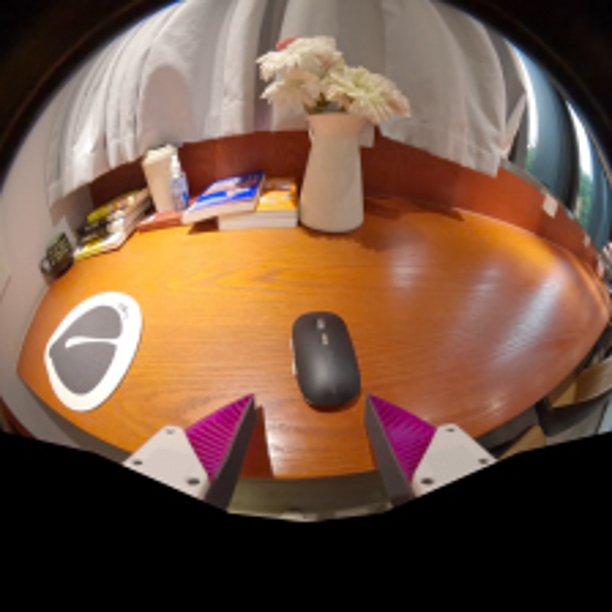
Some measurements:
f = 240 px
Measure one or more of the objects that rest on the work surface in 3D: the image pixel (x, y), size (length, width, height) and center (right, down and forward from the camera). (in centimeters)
- black computer mouse: [326, 364]; [9.4, 5.5, 3.2]; [1.6, 5.1, 22.1] cm

